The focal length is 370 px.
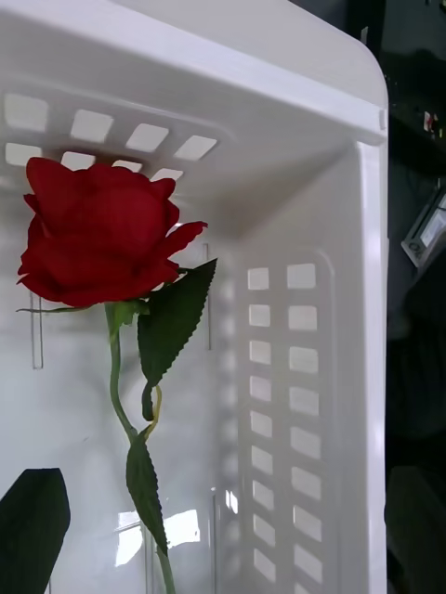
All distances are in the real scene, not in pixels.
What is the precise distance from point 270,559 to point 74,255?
239mm

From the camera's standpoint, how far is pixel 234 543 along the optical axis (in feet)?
0.879

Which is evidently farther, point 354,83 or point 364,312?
point 354,83

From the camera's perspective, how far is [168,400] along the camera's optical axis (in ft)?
0.795

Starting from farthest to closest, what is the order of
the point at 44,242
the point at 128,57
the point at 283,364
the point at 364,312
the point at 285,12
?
1. the point at 285,12
2. the point at 283,364
3. the point at 364,312
4. the point at 44,242
5. the point at 128,57

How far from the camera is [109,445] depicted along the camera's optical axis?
0.222 m

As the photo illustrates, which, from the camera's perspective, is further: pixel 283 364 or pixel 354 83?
pixel 354 83

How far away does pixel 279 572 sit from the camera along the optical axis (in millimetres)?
242

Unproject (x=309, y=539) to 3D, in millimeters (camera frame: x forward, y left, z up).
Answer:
(220, -56, -147)

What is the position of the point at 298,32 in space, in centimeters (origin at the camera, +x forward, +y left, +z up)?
(31.5, -7.0, 23.2)

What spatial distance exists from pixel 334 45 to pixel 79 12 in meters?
0.311

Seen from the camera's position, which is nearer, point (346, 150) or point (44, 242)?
point (44, 242)

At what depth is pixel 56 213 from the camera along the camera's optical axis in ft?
0.509

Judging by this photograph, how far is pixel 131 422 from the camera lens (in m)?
0.230

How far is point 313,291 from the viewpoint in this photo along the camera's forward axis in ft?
0.692

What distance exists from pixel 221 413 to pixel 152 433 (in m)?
0.053

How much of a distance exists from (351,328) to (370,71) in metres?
0.313

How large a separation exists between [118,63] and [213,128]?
0.053 m

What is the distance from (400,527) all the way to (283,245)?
16.6 centimetres

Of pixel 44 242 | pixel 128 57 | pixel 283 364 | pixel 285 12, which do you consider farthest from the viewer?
pixel 285 12

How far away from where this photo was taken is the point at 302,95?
157 millimetres

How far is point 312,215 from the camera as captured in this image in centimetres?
21.0

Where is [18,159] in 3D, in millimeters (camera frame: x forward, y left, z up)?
(176, 97, 68)
